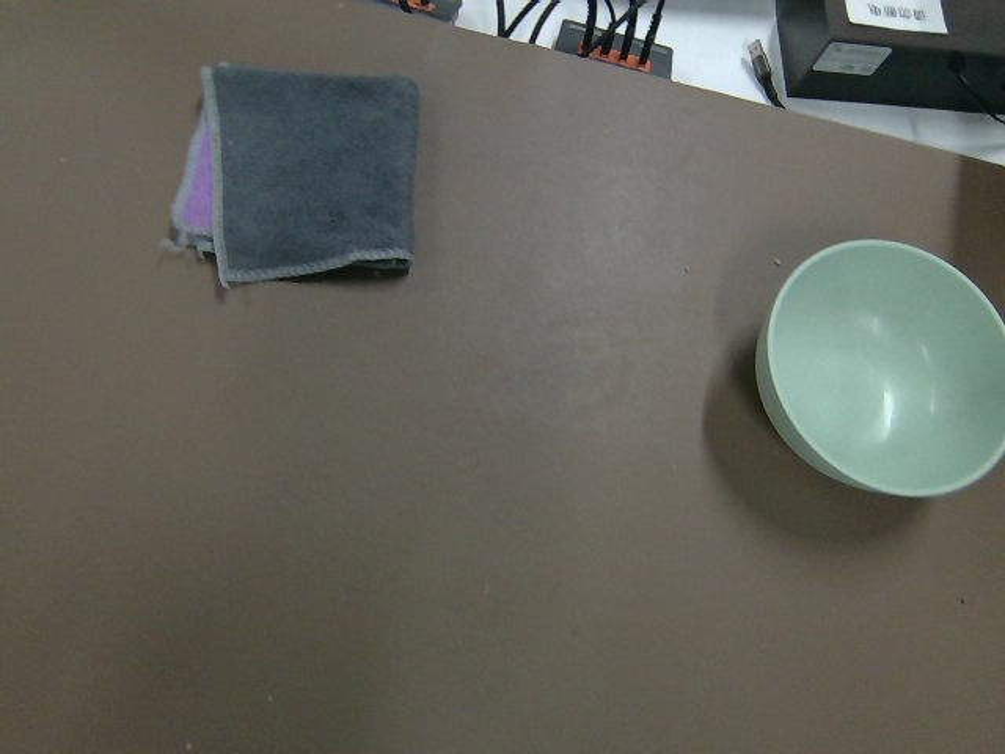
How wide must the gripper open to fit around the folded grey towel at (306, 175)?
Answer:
128 millimetres
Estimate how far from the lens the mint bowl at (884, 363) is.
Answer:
403 millimetres
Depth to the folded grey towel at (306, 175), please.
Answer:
409 millimetres
